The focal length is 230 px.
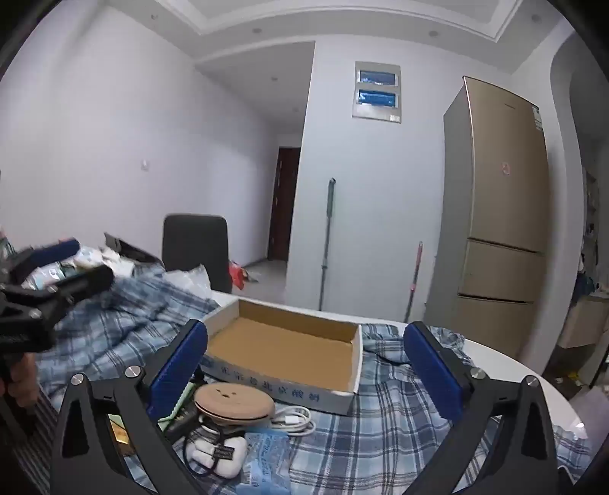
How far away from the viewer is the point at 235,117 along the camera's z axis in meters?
2.57

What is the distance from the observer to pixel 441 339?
0.40 meters

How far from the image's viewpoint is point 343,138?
135.7cm

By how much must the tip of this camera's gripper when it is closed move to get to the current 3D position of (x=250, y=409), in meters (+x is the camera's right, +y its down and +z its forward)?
(-0.050, 0.106, 0.047)

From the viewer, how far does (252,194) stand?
352.2cm

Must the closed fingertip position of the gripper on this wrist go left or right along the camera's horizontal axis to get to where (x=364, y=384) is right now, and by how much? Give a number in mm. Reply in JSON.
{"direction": "right", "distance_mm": 84}

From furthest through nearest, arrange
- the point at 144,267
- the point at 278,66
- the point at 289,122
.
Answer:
the point at 289,122 → the point at 278,66 → the point at 144,267

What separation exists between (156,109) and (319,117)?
1390 millimetres

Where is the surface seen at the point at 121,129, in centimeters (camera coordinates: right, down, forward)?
(-134.8, -92.5, 114.4)

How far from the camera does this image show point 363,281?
4.711 feet

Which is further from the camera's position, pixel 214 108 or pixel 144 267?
pixel 214 108

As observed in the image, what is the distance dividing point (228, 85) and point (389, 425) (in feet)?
10.23

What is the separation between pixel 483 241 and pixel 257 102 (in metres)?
3.14

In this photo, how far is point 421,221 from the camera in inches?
51.17

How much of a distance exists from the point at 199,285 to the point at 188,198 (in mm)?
1981

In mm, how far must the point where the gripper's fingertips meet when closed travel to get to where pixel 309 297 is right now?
1428

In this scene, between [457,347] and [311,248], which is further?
[311,248]

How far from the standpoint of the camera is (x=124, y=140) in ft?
3.98

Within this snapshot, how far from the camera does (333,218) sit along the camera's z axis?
4.724 ft

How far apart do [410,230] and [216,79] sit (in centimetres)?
253.8

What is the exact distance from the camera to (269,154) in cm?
382.3

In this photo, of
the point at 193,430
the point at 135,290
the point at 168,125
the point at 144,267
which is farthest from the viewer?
the point at 168,125

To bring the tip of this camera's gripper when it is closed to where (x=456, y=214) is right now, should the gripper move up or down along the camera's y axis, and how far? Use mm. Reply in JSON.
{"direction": "up", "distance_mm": 241}

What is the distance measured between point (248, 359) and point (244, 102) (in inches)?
131.25

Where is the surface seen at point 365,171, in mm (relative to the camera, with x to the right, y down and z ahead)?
(382, -513, 1353)

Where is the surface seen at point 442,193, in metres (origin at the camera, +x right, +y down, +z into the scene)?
(0.865, -0.378, 1.238)
